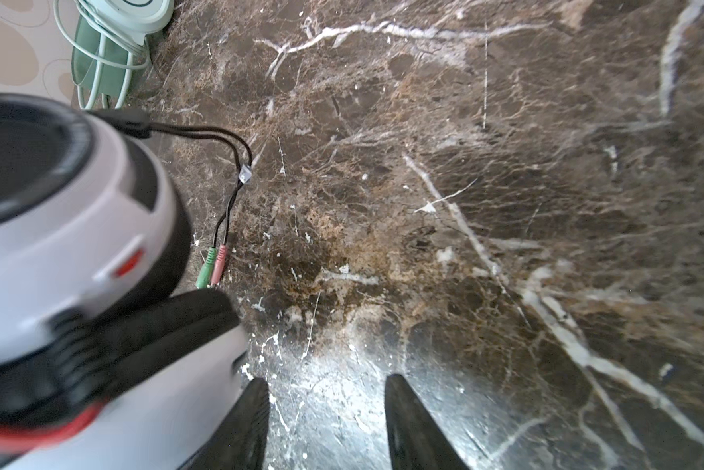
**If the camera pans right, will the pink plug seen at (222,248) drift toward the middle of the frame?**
No.

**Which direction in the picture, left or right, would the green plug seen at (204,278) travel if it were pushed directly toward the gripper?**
Right.

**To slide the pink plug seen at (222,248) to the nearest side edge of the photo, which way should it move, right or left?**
Left.

